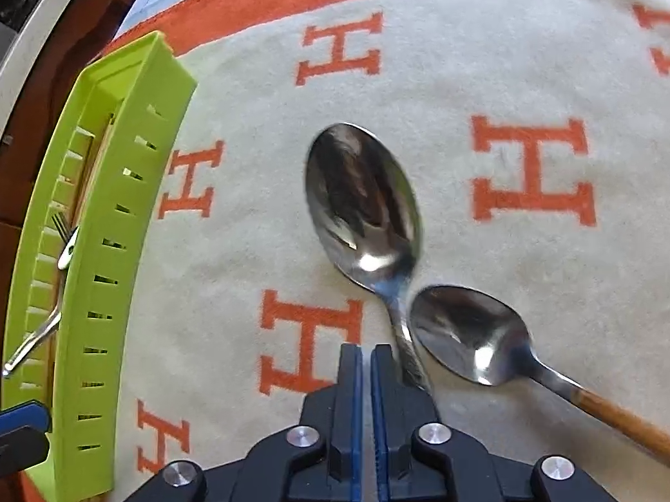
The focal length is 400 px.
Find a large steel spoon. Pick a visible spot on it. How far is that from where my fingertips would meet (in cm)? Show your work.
Where the fingertips would meet: at (365, 371), depth ≈ 12.9 cm
Large steel spoon: at (360, 196), depth ≈ 13.8 cm
Ahead = object depth − fingertip depth = 13.8 − 12.9 = 0.9 cm
Right of the fingertips ≈ -0.2 cm
Down from the fingertips ≈ -6.0 cm
Distance = √(ahead² + right² + down²) = √(0.9² + (-0.2)² + (-6.0)²) = 6.1 cm
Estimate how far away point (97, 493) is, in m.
0.177
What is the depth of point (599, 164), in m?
0.126
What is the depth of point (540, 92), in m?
0.140
